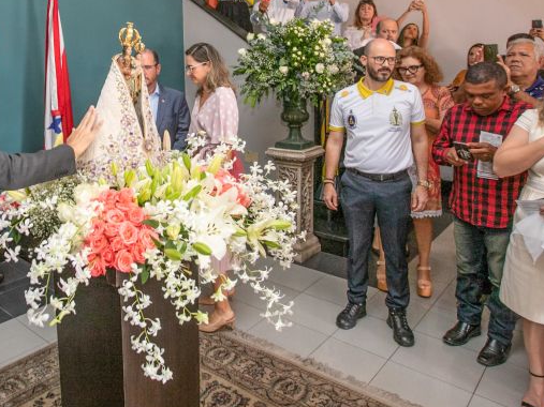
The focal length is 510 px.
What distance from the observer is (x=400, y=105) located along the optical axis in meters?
2.90

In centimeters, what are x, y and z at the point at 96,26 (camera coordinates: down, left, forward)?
(-168, 166, 463)

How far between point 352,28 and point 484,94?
11.3ft

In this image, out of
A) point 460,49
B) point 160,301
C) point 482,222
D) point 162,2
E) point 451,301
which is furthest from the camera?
point 460,49

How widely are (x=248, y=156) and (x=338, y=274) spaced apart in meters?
1.71

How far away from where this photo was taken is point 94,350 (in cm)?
162

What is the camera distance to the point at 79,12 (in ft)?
14.6

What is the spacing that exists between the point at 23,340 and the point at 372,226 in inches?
86.9

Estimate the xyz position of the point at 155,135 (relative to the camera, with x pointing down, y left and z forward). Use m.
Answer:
(-0.26, 0.44, 1.90)

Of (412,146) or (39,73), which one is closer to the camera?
(412,146)

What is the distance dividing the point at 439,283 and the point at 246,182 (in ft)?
8.77

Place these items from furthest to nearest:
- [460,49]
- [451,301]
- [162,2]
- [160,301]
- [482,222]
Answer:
[460,49]
[162,2]
[451,301]
[482,222]
[160,301]

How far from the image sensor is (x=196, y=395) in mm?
1799

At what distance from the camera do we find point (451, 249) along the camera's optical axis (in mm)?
4701

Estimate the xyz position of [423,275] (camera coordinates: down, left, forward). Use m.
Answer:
(0.51, -1.08, 3.80)

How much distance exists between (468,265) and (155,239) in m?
2.18

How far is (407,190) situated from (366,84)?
2.14 ft

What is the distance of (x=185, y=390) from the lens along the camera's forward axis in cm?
174

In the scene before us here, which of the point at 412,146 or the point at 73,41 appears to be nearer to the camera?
the point at 412,146

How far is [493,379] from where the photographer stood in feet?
9.02

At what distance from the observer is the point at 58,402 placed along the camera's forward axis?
8.02 ft

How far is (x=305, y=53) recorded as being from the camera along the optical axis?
3.91m

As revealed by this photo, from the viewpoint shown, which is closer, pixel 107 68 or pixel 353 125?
pixel 353 125
